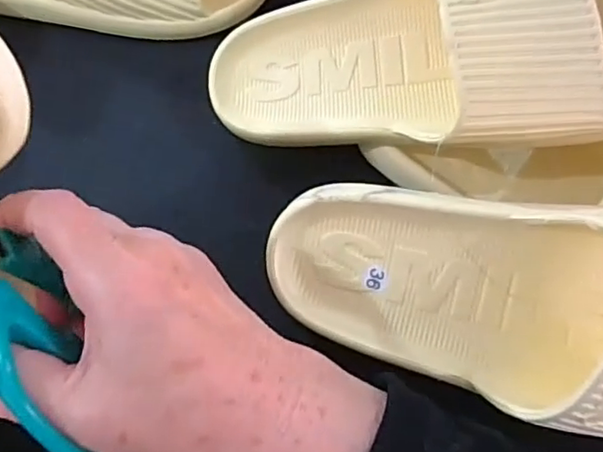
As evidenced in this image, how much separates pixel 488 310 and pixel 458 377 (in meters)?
0.035

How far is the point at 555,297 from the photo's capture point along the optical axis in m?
0.288

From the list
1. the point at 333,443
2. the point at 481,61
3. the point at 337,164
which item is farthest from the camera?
the point at 337,164

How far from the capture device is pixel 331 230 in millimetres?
295

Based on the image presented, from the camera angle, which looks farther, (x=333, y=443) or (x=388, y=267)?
(x=388, y=267)

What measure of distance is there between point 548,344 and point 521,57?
136 mm

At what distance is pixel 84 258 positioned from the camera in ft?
0.679

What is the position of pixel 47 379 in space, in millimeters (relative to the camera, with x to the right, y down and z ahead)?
(-86, 50, 201)

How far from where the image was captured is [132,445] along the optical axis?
0.201m

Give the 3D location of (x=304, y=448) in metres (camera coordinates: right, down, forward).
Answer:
(0.000, 0.074, 0.211)

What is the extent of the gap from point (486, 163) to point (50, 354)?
26.1 cm

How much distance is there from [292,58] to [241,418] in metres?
0.215

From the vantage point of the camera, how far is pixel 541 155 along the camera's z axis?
35.4cm

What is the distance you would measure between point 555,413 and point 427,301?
0.068 meters

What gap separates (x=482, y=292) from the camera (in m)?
0.290

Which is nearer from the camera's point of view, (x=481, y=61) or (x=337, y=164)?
(x=481, y=61)

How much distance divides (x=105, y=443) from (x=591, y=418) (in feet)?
0.624

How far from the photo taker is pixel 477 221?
0.925 feet

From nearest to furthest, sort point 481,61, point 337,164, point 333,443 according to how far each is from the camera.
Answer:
point 333,443 → point 481,61 → point 337,164

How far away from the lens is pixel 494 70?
0.884 feet

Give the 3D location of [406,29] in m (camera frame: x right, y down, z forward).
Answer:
(0.059, -0.113, 0.324)

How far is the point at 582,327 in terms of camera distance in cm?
28.8
